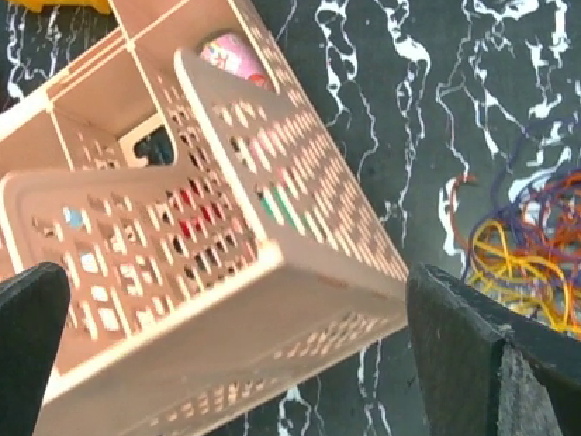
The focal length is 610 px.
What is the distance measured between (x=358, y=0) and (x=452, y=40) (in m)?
0.083

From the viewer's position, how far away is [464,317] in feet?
0.354

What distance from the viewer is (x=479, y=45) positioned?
17.23 inches

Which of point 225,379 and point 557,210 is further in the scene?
point 557,210

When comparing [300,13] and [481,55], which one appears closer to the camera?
[481,55]

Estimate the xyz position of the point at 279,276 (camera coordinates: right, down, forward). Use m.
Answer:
(-0.003, 0.017, 0.178)

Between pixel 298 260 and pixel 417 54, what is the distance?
0.316 m

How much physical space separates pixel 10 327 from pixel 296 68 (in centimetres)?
40.3

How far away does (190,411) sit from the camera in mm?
348

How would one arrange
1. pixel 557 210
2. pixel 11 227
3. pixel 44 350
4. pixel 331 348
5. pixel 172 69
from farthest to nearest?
pixel 172 69 > pixel 557 210 > pixel 331 348 > pixel 11 227 > pixel 44 350

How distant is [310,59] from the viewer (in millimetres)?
483

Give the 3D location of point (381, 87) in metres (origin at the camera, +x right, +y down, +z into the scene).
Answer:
(0.068, -0.097, 0.458)

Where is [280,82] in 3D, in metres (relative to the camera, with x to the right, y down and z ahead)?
(-0.007, -0.092, 0.412)

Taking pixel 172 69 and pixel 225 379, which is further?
pixel 172 69

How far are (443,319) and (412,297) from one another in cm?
2.5

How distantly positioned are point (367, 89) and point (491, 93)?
8.9 centimetres

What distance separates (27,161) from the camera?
1.629 ft

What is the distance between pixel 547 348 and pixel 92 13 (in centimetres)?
57.9

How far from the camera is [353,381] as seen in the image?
42.6 cm

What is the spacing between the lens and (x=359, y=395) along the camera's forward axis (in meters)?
0.423

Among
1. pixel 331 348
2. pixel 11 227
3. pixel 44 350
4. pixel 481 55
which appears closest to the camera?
pixel 44 350

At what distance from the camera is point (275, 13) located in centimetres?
50.3

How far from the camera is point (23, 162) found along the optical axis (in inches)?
19.56
